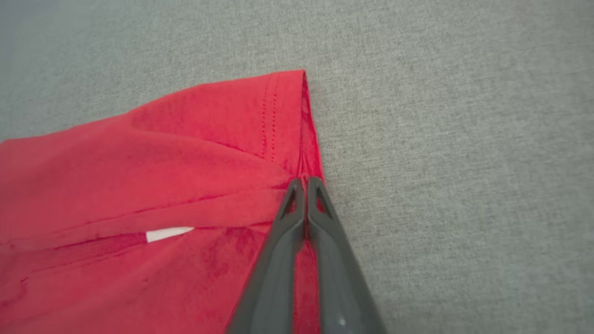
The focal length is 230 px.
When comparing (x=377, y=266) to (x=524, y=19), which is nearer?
(x=377, y=266)

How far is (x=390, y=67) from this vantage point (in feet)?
0.401

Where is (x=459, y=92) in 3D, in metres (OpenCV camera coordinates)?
(0.082, -0.038, 0.113)

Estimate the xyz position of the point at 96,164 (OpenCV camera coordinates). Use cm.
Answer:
(-10.3, -0.1, 11.5)

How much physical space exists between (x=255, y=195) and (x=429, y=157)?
0.083m

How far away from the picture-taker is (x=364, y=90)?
121 mm

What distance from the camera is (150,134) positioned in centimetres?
11.4

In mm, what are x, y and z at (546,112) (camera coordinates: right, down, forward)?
(120, -26, 104)

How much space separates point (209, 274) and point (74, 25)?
249mm

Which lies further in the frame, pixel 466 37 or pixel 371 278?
pixel 466 37

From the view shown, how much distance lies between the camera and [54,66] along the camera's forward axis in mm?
175

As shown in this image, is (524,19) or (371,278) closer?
(371,278)

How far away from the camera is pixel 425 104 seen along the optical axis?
114 mm

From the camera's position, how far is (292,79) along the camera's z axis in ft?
0.369

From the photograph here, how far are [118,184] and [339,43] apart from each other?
0.142 metres

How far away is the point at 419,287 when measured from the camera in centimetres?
9.5

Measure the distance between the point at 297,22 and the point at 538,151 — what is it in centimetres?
14.4

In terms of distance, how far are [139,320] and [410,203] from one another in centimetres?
13.6

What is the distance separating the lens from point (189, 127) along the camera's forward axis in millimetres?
118

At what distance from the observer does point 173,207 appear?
0.109 metres

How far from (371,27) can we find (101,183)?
0.560 feet
